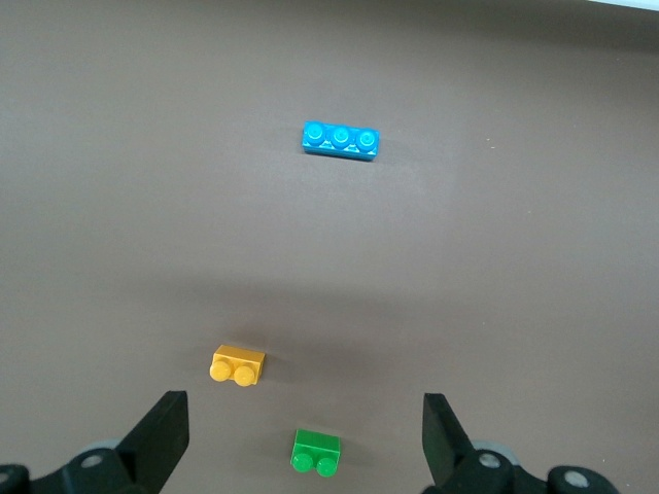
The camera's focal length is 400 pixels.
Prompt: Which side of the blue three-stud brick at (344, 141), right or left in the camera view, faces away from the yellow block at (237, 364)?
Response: Right.

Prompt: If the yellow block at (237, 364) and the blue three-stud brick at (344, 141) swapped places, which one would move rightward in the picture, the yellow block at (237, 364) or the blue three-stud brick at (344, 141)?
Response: The yellow block.

